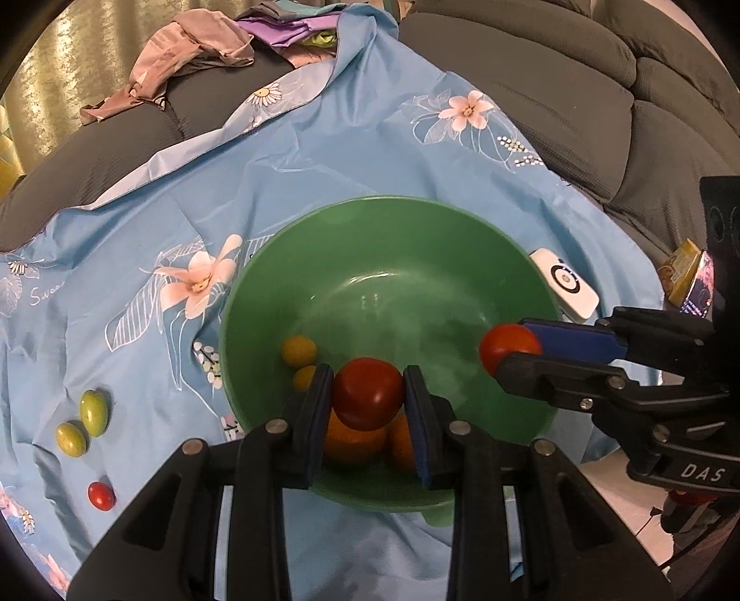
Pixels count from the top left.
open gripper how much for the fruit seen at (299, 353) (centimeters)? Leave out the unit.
2.6
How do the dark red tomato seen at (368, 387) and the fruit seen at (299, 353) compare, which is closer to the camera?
dark red tomato
